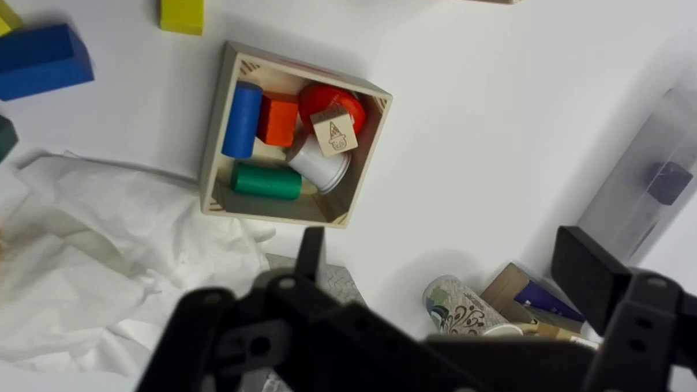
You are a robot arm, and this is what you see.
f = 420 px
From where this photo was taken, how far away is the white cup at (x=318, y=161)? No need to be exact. Roughly 15 inches.
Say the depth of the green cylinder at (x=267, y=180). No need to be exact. Roughly 16 inches.
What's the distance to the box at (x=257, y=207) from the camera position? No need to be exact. Roughly 15 inches.
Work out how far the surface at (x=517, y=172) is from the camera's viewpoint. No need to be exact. Roughly 22 inches.
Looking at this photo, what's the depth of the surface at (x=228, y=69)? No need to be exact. Roughly 13 inches.
